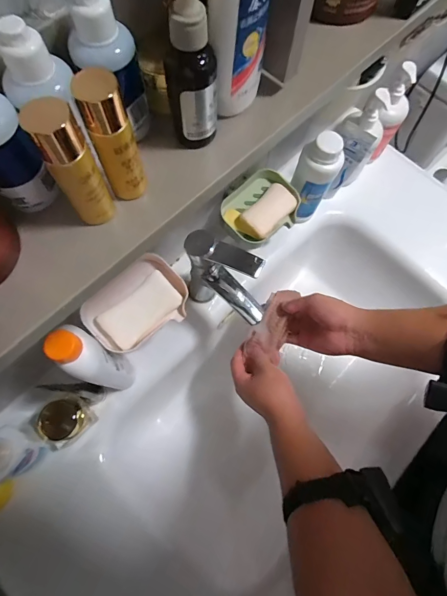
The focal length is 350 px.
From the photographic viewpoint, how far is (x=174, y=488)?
1.925 ft

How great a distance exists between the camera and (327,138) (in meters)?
0.511

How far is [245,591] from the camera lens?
1.664 ft

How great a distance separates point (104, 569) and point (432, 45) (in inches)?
50.84

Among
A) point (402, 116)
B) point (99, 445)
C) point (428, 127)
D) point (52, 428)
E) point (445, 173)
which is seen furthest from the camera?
point (445, 173)

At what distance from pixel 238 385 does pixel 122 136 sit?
1.424 feet

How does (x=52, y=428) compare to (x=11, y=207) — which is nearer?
(x=11, y=207)

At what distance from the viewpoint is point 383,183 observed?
0.771 m

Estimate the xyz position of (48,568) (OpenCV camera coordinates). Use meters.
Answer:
(-0.252, 0.389, 0.499)

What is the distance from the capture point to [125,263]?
0.758 ft

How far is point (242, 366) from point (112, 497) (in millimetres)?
287

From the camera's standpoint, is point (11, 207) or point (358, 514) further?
point (358, 514)

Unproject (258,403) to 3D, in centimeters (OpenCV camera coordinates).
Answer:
(5.1, 15.1, 49.7)

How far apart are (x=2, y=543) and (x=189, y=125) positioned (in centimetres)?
60.2

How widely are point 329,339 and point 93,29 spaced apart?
17.37 inches

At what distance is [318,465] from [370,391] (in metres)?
0.323

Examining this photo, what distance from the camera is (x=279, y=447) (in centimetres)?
43.7

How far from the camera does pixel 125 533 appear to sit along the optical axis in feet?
1.760

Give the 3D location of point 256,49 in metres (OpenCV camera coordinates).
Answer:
(0.021, -0.161, 0.224)

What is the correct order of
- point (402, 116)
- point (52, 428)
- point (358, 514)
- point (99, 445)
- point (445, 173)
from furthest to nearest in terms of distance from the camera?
1. point (445, 173)
2. point (402, 116)
3. point (99, 445)
4. point (52, 428)
5. point (358, 514)

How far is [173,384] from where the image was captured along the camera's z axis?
0.693 m

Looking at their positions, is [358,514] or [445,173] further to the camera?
[445,173]

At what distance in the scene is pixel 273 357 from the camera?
0.567 meters
